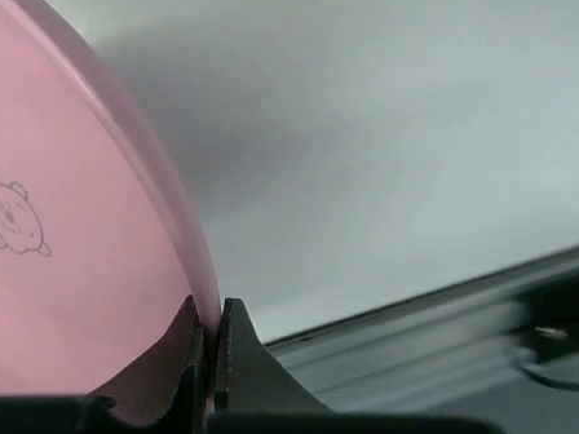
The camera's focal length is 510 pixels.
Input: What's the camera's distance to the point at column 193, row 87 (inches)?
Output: 13.1 in
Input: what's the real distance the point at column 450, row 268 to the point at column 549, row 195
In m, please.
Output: 0.099 m
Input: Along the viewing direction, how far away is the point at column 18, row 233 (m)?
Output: 0.169 m
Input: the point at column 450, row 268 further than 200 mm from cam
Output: Yes
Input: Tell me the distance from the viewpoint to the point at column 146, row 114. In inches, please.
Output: 12.9 in
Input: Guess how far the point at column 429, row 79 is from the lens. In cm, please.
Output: 37.6 cm
